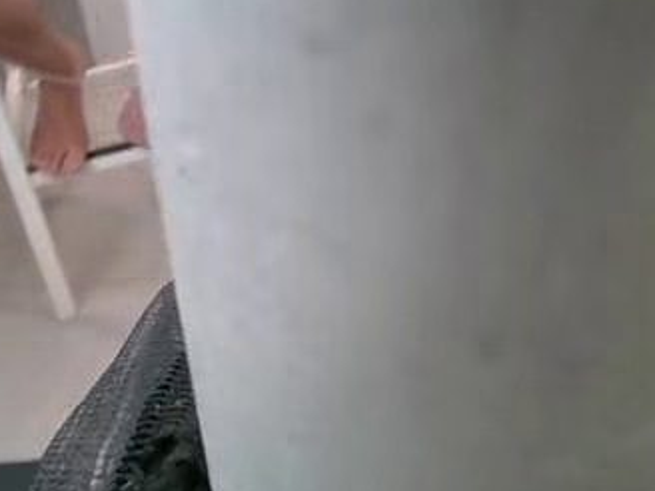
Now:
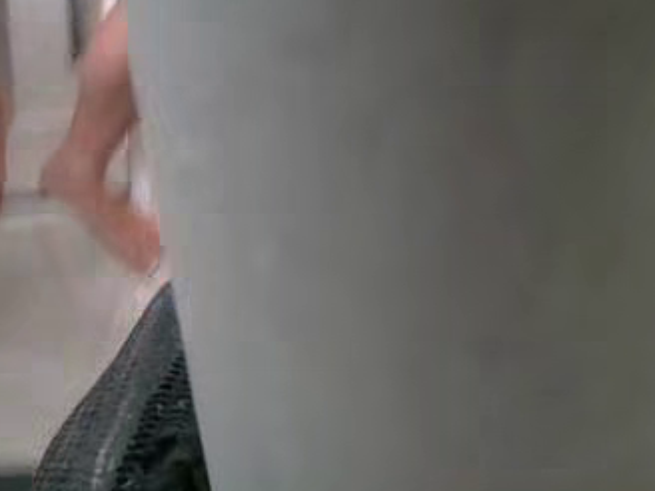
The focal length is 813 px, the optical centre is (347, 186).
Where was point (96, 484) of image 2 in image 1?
on the gripper
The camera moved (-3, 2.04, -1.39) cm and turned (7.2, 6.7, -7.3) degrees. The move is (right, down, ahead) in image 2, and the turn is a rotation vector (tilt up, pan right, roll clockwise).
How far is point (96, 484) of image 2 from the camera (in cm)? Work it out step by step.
Same point in image 1: it moves with the camera, so can't triangulate
Depth: about 6.0 cm
